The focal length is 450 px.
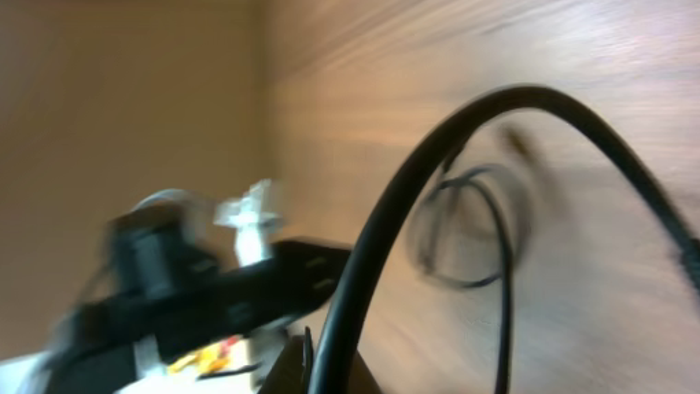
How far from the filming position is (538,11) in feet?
1.049

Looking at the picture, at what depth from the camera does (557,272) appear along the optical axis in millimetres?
336

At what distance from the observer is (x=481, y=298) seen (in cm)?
41.3

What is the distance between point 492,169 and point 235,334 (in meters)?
0.252

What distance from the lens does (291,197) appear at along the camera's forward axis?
0.834 metres

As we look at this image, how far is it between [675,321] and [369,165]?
13.83 inches

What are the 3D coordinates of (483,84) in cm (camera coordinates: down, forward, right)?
(-9.3, 37.4, 11.0)

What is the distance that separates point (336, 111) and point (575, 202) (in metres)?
0.369

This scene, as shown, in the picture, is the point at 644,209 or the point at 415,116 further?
the point at 415,116

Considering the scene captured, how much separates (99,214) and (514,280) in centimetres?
79.2

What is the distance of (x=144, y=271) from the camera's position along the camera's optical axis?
326 millimetres

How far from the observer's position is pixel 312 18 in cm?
65.1

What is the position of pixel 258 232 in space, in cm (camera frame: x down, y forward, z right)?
(3.3, 40.6, -8.4)

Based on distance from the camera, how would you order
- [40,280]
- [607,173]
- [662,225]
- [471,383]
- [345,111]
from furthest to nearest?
[40,280]
[345,111]
[471,383]
[607,173]
[662,225]

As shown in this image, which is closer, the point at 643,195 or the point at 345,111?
the point at 643,195

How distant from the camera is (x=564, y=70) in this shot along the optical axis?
30.8cm

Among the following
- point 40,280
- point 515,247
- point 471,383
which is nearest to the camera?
point 515,247

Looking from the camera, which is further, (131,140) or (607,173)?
(131,140)

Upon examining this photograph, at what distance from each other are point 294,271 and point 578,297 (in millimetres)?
218

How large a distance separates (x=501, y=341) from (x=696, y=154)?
0.215 metres

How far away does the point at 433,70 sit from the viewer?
0.428m

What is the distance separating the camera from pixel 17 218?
31.21 inches

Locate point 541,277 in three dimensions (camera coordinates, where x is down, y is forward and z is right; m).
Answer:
(0.062, 0.349, 0.145)
